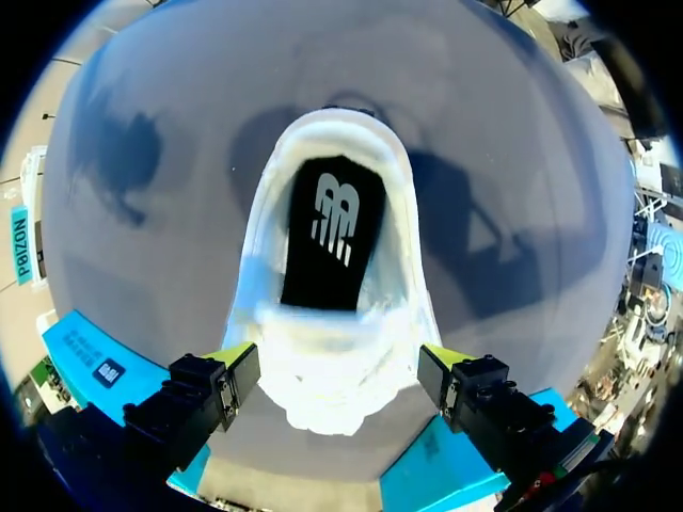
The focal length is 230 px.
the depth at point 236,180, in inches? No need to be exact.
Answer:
7
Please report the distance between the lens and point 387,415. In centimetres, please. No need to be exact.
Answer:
26
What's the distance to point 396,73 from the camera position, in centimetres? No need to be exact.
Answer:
15
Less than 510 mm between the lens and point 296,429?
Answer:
yes
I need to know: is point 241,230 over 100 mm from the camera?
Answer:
yes
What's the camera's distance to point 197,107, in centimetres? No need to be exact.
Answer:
15
